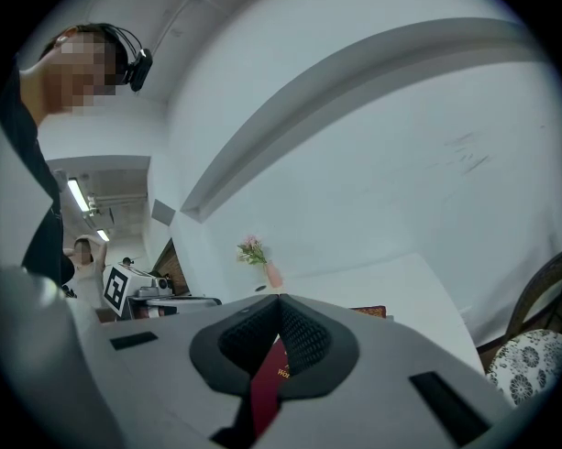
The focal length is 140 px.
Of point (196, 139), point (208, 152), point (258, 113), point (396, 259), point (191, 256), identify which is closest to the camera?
point (396, 259)

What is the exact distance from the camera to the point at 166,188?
100.2cm

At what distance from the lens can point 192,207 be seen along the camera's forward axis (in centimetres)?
111.8

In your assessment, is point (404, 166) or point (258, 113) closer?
point (404, 166)

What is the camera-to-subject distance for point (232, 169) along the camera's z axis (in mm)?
820

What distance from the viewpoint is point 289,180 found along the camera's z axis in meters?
0.62

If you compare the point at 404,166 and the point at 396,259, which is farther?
the point at 396,259

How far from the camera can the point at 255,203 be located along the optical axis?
0.76m

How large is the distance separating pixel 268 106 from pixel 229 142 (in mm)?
249

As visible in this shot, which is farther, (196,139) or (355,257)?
(196,139)

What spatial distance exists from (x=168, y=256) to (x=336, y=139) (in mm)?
3223

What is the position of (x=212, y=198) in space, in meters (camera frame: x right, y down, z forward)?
(-0.534, -0.203, 0.999)

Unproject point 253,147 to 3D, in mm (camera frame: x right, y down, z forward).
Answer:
(-151, -428, 696)

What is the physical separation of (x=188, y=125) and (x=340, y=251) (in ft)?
4.38

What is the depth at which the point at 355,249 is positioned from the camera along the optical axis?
507 millimetres

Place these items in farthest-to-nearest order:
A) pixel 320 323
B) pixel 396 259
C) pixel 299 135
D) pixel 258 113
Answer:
1. pixel 299 135
2. pixel 258 113
3. pixel 396 259
4. pixel 320 323

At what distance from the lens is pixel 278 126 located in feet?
1.97

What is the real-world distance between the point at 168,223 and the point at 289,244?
52.03 inches

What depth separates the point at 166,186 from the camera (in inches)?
39.53

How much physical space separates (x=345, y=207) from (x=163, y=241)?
2.49 meters

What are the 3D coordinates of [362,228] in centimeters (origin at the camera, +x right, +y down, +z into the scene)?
(30.9, 1.6, 48.0)

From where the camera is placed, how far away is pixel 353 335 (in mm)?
51

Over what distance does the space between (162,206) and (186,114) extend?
0.82 m
